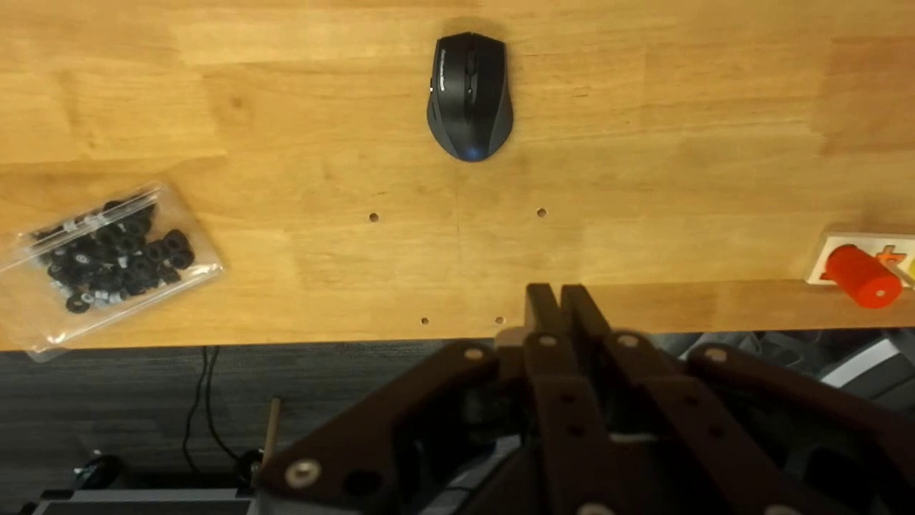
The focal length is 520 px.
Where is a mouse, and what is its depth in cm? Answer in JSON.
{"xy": [468, 109], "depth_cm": 39.6}
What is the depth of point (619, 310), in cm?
53.8
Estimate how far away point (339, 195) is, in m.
0.482
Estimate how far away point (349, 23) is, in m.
0.409
